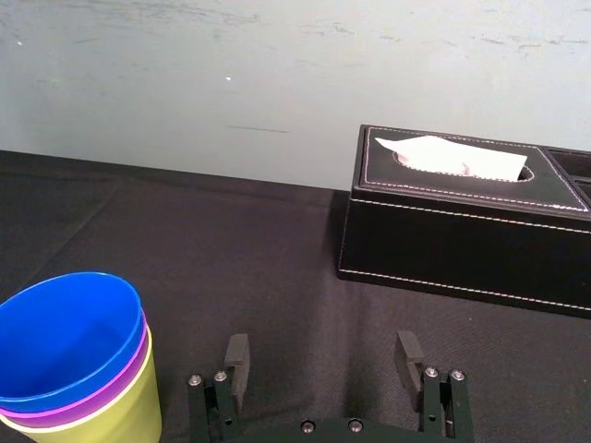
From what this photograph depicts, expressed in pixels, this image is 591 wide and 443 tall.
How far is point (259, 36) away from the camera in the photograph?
0.590 m

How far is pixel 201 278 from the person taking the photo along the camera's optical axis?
0.317 metres

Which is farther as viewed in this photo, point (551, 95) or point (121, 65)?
point (121, 65)

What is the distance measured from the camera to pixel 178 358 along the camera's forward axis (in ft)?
0.837

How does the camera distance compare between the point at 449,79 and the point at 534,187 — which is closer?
the point at 534,187

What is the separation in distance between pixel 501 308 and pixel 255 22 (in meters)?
0.540

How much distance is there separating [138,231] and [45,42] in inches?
21.33

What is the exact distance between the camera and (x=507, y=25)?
522 millimetres

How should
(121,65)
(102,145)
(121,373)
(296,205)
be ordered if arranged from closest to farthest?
(121,373)
(296,205)
(121,65)
(102,145)

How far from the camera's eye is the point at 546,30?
0.518 metres

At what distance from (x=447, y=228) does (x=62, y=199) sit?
396mm

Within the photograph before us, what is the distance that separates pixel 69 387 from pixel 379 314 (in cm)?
22.2

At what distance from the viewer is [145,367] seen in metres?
0.164

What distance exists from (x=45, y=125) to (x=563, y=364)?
94.2 cm

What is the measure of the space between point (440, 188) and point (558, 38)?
44.0 centimetres

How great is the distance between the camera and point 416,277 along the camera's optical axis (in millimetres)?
307

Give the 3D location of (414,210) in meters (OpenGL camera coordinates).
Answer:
(0.085, 0.012, -0.268)

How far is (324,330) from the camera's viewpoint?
0.280m

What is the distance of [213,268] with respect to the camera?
328 millimetres

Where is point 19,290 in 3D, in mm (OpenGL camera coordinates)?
(-230, -52, -296)

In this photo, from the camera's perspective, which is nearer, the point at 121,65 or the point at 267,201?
the point at 267,201

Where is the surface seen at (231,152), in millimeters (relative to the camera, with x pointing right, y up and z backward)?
(-135, 149, -727)

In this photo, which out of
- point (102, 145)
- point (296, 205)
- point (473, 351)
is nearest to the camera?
point (473, 351)
